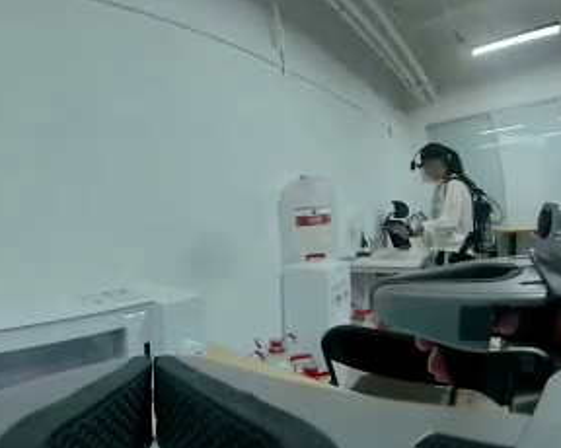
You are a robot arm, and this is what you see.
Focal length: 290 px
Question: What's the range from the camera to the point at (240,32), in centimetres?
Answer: 162.4 cm

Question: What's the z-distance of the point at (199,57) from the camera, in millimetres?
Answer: 1321 mm

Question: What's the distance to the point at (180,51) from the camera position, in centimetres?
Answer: 121.8 cm

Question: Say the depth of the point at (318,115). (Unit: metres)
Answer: 2.285 m

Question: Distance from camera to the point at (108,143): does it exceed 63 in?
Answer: no

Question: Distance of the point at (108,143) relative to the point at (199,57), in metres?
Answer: 0.724 m

